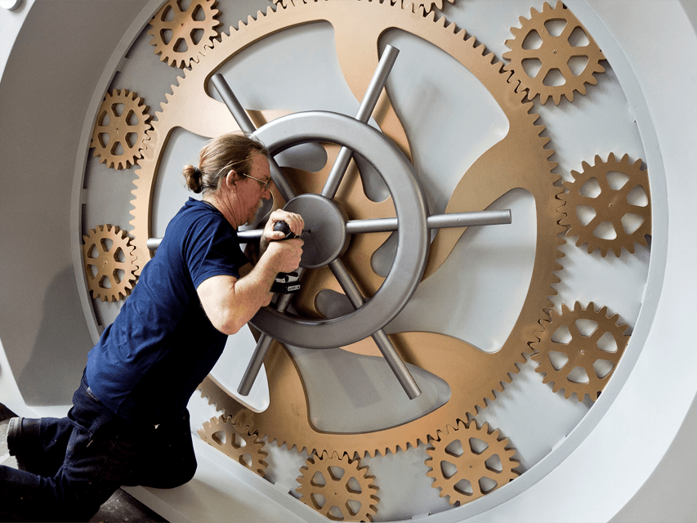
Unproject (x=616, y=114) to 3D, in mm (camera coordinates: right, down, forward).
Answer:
(528, -289, 943)

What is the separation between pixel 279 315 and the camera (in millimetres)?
1158

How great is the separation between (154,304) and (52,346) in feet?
2.52

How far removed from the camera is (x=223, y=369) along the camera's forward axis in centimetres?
140

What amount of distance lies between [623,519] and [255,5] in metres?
1.38

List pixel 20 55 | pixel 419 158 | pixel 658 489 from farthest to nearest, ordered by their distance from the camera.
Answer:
pixel 20 55
pixel 419 158
pixel 658 489

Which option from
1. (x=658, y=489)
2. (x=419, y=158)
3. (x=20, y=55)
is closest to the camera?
(x=658, y=489)

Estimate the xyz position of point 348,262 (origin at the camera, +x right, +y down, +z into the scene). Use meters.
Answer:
(0.00, 0.00, 1.17)

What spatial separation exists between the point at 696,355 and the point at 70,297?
5.60 ft

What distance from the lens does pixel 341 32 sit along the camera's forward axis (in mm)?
1110

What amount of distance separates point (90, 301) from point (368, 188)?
1.06 meters

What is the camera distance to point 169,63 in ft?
4.39

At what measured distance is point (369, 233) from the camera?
1.13 m

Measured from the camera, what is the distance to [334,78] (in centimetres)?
117

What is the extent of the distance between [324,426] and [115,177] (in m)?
1.00

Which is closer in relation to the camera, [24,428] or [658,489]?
[658,489]

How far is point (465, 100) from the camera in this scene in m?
1.04

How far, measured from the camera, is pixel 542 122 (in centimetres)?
99

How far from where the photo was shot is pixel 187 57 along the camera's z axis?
132 cm

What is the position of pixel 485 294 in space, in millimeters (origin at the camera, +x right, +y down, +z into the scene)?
(306, 74, 1071)

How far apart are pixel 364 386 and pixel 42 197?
1164 mm

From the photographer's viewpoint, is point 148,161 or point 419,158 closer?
point 419,158
